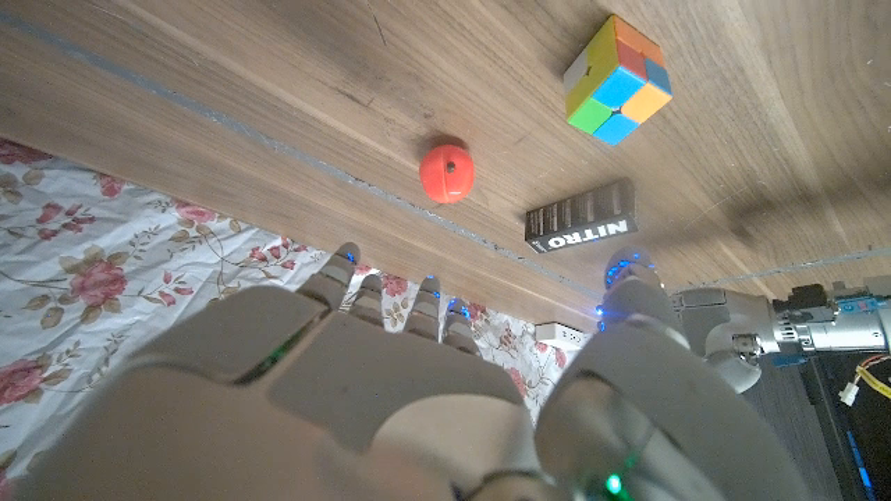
1. From the camera's view, to catch the ball before it topples sideways into the multicoloured cube seen at (617, 80), put the support on its left or right side?
[A] right
[B] left
[A]
2. Switching sharp focus from the ball to the multicoloured cube seen at (617, 80), should the focus distance move nearer or farther?
[A] nearer
[B] farther
[A]
3. If you number the objects in this photo along a horizontal line so that the ball gets a smaller number than the multicoloured cube seen at (617, 80), do you start counting from the left or right?
[A] left
[B] right
[A]
4. Pulled directly away from the camera, would the multicoloured cube seen at (617, 80) lead the way ahead of the ball?
[A] yes
[B] no
[B]
